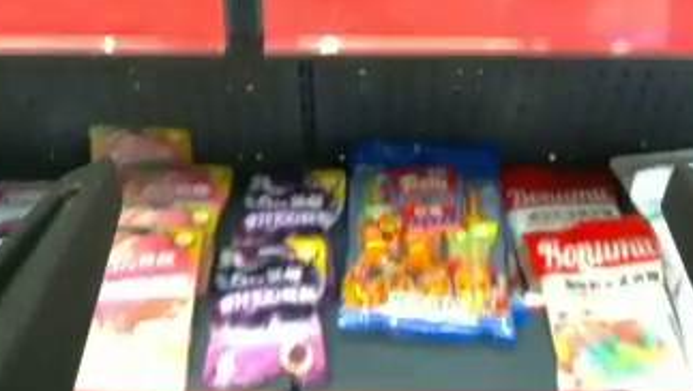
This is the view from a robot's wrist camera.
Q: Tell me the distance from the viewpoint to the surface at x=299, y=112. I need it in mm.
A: roughly 763 millimetres
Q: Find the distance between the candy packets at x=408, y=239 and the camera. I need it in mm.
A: roughly 685 millimetres
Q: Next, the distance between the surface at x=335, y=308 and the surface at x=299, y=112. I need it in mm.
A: roughly 222 millimetres
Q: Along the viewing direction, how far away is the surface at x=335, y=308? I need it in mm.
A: roughly 668 millimetres
